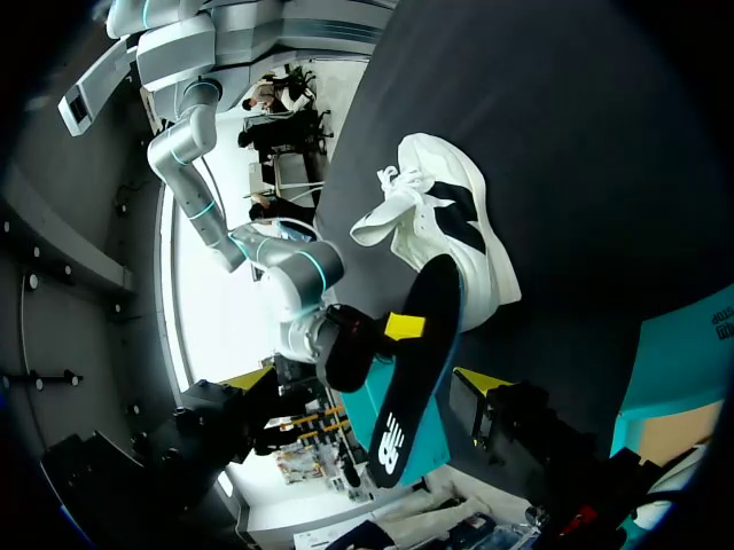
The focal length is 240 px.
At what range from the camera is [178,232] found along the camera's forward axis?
2855 millimetres

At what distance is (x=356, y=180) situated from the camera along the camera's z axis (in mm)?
628

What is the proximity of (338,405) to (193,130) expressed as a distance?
335.3 cm

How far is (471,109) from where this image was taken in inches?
9.53

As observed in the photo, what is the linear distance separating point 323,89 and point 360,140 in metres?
3.341

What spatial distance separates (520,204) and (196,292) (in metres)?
3.580

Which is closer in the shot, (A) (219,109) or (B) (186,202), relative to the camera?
(B) (186,202)

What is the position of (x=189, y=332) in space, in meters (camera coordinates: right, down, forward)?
(-2.370, 0.703, 2.608)

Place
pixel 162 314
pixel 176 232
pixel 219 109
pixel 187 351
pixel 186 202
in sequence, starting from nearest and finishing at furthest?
pixel 186 202 < pixel 219 109 < pixel 162 314 < pixel 187 351 < pixel 176 232

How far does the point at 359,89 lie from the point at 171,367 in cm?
323.5

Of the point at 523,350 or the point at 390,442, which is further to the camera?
the point at 523,350

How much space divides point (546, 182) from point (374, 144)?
1.332 ft

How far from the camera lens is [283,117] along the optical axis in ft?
8.104

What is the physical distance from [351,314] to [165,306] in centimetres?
323.0

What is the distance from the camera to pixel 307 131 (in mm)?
2836

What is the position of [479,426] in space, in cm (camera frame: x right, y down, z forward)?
(3.8, 4.8, 6.3)

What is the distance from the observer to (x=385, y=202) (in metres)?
0.275

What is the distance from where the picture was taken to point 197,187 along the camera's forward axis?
0.463m

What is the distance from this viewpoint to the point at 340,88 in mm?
2249

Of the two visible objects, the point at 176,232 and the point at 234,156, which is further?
the point at 234,156

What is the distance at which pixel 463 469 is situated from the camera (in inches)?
15.67

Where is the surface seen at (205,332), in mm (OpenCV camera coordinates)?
(-2126, 694, 2690)

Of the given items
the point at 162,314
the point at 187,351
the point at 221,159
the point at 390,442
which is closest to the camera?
the point at 390,442
